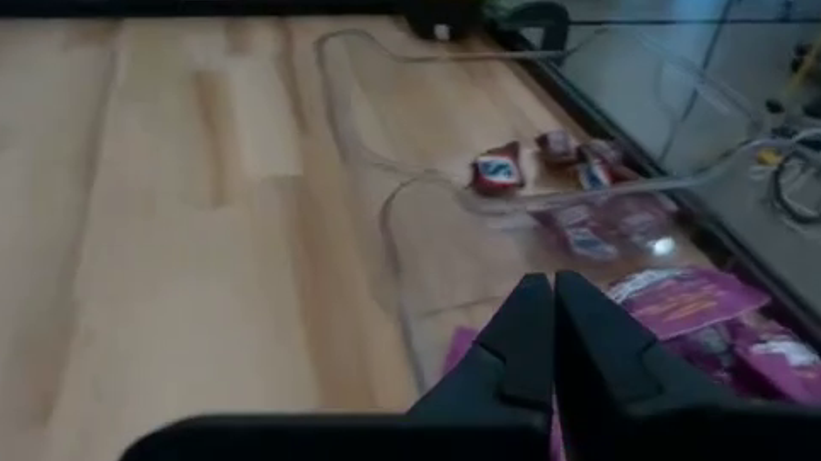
Input: What's the candy @ column 496, row 165's width?
[A] 3.7 centimetres
[B] 2.1 centimetres
Output: [A] 3.7 centimetres
